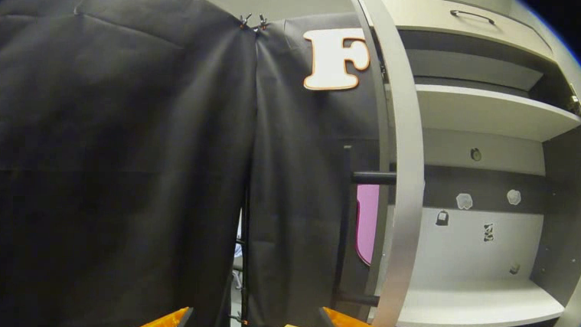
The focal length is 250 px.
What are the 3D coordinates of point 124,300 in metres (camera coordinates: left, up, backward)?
(0.343, -0.311, -0.343)

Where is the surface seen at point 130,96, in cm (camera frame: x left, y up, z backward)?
(32.9, 18.0, -42.7)

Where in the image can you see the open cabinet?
[480, 306]

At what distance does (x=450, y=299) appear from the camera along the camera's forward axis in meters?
0.36

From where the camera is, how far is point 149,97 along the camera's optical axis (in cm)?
47.2

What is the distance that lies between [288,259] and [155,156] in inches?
22.63

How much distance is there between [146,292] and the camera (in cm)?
39.6

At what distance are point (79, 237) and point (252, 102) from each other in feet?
2.40

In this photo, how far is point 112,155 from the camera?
0.39m

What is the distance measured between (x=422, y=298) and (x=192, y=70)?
83.9 cm

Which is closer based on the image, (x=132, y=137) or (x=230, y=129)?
(x=132, y=137)

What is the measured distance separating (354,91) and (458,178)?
430 mm

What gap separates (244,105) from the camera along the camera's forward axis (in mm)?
821

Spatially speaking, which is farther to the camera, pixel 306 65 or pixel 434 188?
pixel 306 65

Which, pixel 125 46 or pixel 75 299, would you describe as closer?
pixel 75 299

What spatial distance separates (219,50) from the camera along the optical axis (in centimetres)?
70.7

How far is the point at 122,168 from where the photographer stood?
40.5 cm

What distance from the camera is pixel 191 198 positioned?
563mm
